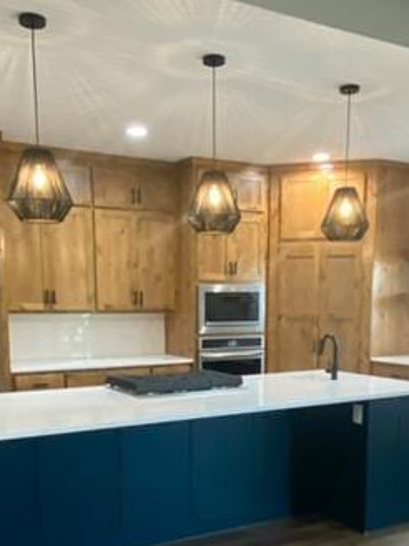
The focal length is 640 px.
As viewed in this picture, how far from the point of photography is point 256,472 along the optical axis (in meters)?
3.65

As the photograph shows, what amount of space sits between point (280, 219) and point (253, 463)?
2.92 metres

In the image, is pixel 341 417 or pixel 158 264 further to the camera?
pixel 158 264

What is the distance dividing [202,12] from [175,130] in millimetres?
1945

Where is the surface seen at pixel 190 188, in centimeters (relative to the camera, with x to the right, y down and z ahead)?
(-12, -69, 573)

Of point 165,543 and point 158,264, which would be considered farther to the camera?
point 158,264

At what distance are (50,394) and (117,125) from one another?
2143 millimetres

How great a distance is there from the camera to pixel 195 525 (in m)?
3.41

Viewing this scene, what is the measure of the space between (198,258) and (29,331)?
1.59m

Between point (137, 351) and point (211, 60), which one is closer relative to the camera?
point (211, 60)

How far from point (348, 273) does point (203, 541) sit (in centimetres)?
309

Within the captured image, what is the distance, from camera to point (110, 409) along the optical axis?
295cm

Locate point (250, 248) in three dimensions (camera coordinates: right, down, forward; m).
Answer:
(0.42, -0.19, 5.94)

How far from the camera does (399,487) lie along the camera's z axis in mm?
3691

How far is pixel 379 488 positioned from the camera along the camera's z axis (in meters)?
3.59

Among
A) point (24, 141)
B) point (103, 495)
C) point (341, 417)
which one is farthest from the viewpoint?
point (24, 141)

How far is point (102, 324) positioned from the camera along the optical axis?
581cm

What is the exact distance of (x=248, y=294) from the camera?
5.87 m

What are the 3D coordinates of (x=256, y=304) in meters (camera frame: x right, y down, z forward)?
(0.48, 0.32, 5.90)

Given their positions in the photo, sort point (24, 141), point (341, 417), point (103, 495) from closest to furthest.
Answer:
point (103, 495) < point (341, 417) < point (24, 141)

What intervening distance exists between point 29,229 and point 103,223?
0.65 meters

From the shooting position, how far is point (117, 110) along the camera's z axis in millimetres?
4376

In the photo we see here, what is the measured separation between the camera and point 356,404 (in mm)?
3584
